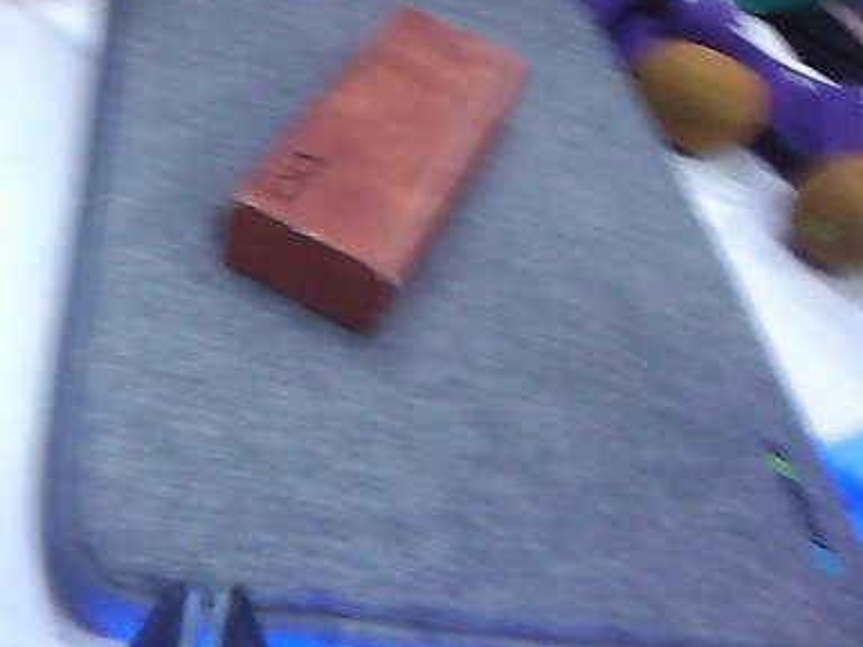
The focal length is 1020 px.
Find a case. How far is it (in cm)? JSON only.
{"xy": [380, 160], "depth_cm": 37.8}
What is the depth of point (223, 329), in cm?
33.8
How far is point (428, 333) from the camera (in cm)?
36.2
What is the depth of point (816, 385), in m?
0.445
